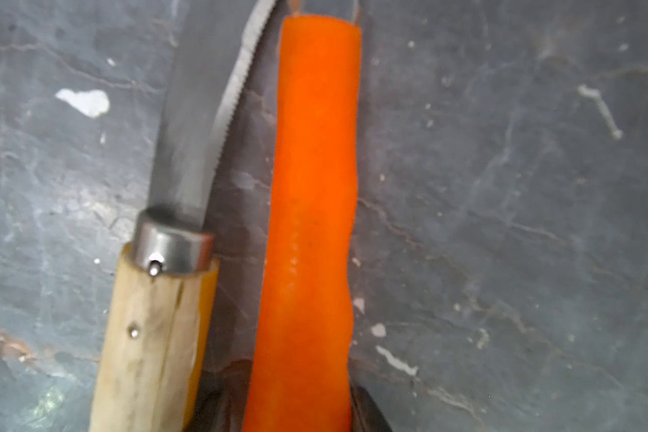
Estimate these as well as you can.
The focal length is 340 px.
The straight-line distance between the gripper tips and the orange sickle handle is 20 millimetres.
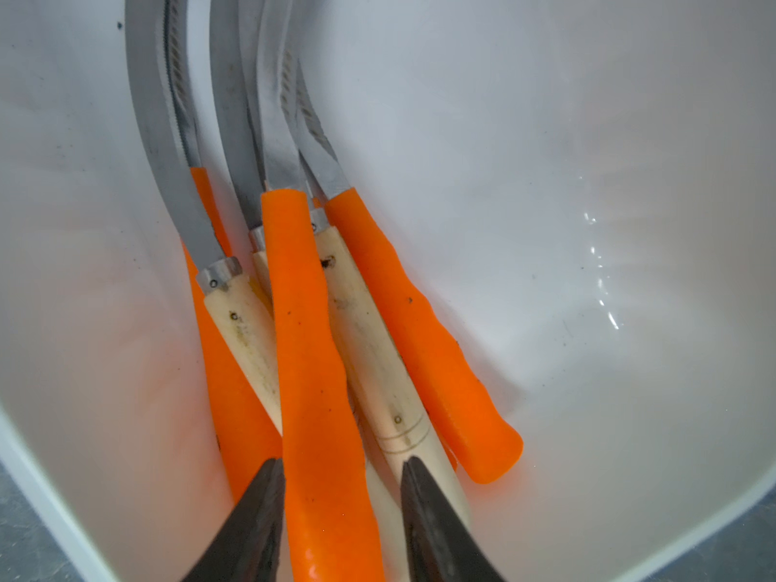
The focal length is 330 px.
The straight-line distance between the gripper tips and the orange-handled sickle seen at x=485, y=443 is 91 millimetres.
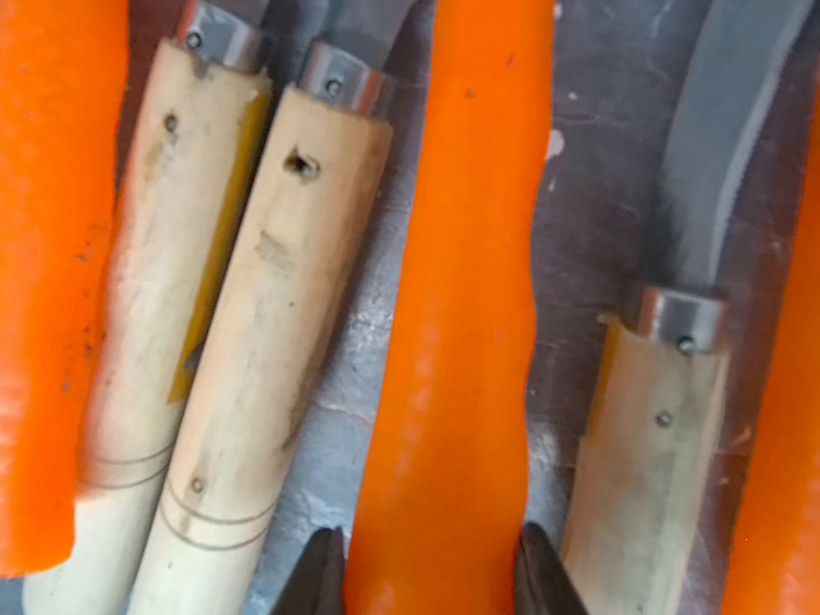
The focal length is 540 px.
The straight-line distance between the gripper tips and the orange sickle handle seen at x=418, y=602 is 16 millimetres.
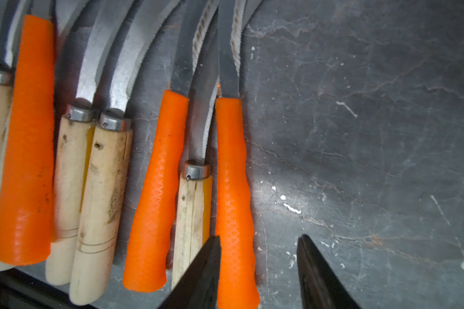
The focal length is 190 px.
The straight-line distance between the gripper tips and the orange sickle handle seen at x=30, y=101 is 157 millimetres.
